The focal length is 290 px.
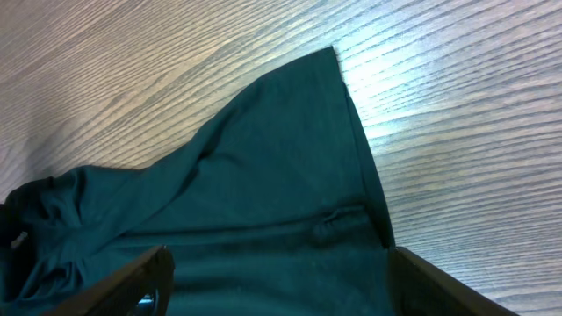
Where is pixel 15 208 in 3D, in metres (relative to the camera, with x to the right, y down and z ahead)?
(-0.370, 0.073, 0.397)

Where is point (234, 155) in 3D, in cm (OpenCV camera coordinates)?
(-4.7, -0.1, 30.2)

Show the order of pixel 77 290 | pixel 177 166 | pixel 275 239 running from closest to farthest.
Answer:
pixel 275 239, pixel 177 166, pixel 77 290

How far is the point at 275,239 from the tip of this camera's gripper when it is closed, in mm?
210

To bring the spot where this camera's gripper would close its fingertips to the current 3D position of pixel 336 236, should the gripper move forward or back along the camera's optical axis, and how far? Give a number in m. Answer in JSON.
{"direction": "forward", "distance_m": 0.179}

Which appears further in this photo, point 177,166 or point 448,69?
point 177,166

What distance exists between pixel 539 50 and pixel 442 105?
7.3 centimetres

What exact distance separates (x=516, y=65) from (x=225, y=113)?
0.822ft

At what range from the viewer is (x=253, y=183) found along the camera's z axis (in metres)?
0.297

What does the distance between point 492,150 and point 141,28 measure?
1.224 feet

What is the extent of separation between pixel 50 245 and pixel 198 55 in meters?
0.350

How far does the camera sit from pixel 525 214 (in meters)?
0.223

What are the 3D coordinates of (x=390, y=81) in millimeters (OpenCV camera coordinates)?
(97, -65, 245)

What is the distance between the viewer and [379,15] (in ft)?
0.795

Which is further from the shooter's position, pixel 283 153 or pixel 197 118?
pixel 197 118

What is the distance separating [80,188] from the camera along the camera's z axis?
374mm

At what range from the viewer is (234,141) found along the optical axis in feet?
0.985

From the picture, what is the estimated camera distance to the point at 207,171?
0.313 meters

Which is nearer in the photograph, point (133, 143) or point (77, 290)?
point (133, 143)

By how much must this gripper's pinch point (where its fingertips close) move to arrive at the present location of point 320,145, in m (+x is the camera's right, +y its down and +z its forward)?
(0.040, -0.046, 0.177)

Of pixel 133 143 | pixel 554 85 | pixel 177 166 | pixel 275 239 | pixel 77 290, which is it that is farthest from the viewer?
pixel 77 290

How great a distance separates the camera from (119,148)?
0.358 m

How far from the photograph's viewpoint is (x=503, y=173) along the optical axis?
0.738 feet

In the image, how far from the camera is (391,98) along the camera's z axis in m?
0.247

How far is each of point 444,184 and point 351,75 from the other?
123 millimetres

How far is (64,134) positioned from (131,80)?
143 mm

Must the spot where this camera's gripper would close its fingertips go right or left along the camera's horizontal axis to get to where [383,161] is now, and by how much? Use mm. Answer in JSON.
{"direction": "right", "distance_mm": 94}
